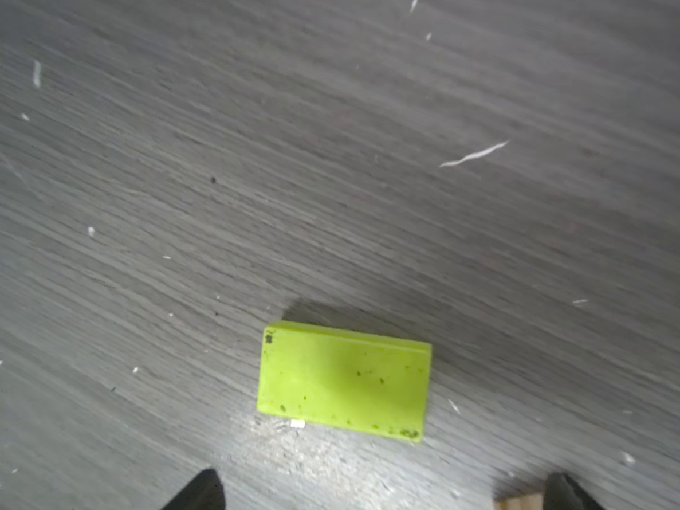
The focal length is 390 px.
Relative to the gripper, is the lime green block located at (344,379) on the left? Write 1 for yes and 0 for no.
1

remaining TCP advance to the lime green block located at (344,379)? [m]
0.040 metres

